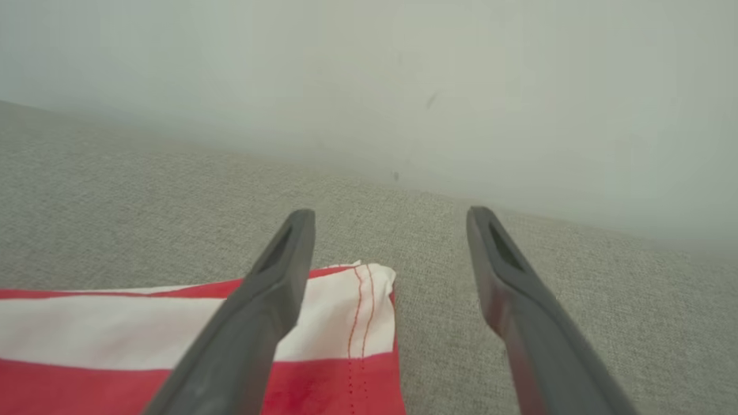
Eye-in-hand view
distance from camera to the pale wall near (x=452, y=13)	0.34 meters
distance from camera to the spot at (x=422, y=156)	0.43 meters
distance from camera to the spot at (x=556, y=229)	0.22 meters
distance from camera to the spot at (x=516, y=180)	0.40 meters
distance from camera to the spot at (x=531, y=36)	0.32 meters
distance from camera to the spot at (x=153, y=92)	0.51 meters
